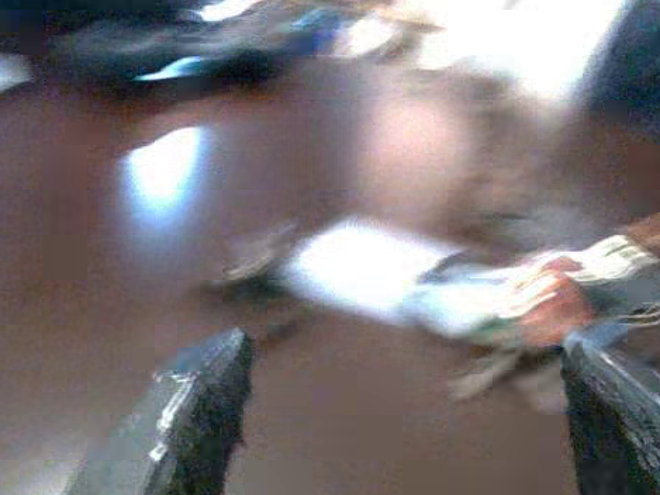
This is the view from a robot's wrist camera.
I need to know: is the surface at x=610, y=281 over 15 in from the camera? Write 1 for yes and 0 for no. 0
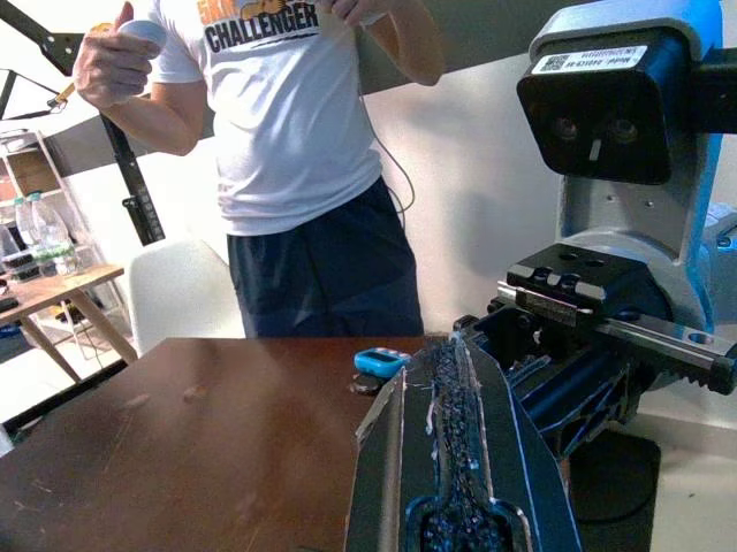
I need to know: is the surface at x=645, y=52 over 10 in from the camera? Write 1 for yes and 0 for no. 0
